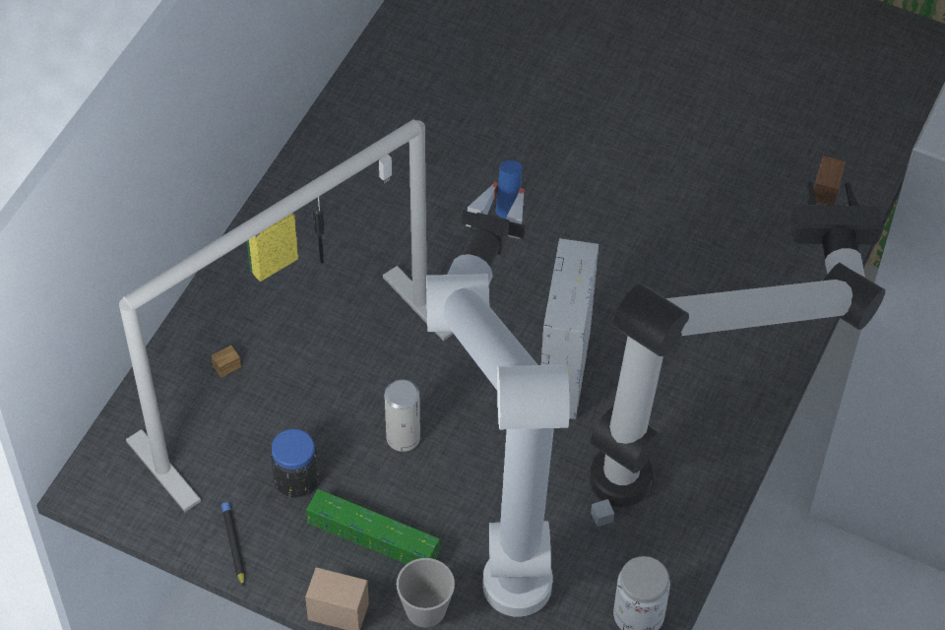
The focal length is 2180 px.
How much distance lies between the block at (828, 180) and the box at (370, 529), point to point? Give it in metres. Just the number. 0.89
which one is more distant the cup at (425, 591) or pixel (265, 627) pixel (265, 627)
Tell me the distance from the camera to pixel (489, 322). Give it in metres. Just the number. 2.88
please estimate depth for the box at (370, 529)
Give it in metres. Just the number. 3.27
quick q: pixel (120, 596) farther from cam than the screwdriver at (319, 229)? Yes.
If you measured straight from the cup at (425, 591) to the screwdriver at (319, 229) with a ruler, what would you get? Give it in metres. Just the number. 0.56
